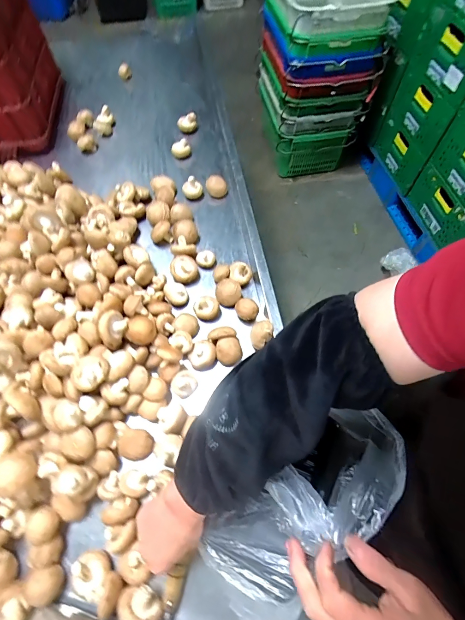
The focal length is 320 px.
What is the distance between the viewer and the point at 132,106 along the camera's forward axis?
963 millimetres

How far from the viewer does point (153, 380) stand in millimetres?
524

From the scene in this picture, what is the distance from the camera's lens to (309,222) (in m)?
1.773

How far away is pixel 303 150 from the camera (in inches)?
65.37

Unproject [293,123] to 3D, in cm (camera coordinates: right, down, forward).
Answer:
(29.3, -90.0, 152.7)

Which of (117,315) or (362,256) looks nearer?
(117,315)

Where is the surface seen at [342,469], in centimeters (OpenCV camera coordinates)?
(15.1, 22.0, 43.4)

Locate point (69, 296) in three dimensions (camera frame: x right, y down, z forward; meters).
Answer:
(-0.299, -0.024, 0.580)

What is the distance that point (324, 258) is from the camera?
1607 millimetres

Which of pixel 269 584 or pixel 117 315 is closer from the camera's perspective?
pixel 269 584

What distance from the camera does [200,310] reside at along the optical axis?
0.607m

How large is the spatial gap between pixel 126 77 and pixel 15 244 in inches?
29.25

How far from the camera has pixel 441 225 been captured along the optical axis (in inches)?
55.10

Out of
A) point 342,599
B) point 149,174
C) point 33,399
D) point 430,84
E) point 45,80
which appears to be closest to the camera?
point 342,599

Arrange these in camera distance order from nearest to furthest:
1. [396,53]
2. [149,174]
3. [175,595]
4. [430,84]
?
[175,595]
[149,174]
[430,84]
[396,53]

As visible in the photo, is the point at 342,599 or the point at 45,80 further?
the point at 45,80

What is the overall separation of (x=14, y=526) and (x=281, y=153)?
1780mm

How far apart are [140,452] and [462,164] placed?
1.563 metres

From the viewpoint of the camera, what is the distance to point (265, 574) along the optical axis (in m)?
0.341

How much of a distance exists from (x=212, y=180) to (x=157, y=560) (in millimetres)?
709

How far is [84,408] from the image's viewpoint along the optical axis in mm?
474

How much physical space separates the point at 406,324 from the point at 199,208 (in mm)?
640

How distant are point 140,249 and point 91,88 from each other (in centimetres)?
77.5
